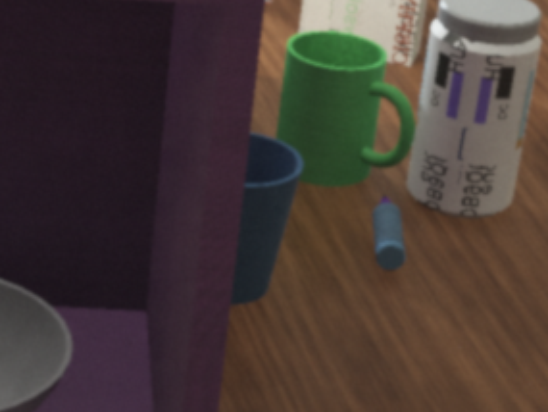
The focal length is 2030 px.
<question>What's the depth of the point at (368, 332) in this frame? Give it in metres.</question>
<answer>about 1.22 metres</answer>
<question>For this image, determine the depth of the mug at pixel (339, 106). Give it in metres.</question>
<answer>about 1.37 metres</answer>
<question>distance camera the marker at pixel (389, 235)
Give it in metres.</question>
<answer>about 1.29 metres</answer>
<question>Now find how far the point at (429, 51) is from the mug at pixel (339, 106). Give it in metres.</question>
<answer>about 0.07 metres</answer>
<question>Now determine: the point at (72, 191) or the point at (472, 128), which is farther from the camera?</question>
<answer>the point at (472, 128)</answer>
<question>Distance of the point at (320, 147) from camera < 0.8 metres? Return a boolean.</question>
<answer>false</answer>
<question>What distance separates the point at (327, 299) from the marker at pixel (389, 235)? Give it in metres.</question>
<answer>about 0.07 metres</answer>
